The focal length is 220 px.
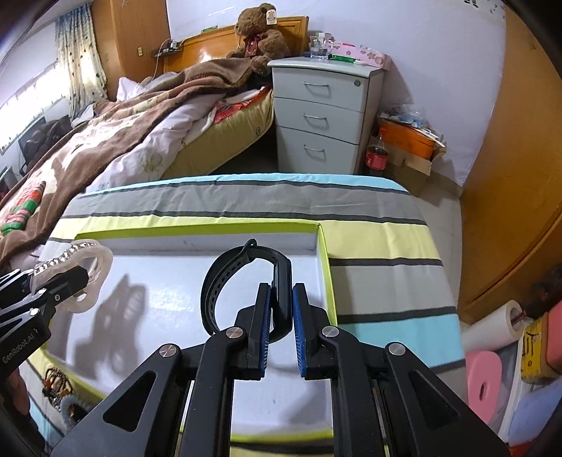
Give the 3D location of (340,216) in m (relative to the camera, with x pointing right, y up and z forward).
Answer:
(0.062, 0.021, 0.215)

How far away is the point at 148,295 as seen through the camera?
16.3 centimetres

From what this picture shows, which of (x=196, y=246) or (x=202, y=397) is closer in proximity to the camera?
(x=202, y=397)

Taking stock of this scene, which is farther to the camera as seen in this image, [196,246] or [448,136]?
[448,136]

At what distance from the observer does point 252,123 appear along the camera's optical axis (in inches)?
30.94

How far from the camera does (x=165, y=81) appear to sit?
85.9cm

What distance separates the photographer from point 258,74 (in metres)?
0.761

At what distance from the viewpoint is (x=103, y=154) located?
1.580 ft

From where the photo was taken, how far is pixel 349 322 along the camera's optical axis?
0.148 meters

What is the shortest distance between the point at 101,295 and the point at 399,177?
3.711 ft

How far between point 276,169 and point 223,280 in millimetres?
1027

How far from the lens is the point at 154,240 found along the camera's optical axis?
18.1cm

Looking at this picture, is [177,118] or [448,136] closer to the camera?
[177,118]

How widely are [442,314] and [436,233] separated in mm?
891

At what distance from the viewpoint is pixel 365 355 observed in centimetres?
6.4

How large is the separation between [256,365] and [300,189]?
0.672ft

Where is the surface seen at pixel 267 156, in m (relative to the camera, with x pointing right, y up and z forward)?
(-0.060, 0.414, 1.072)
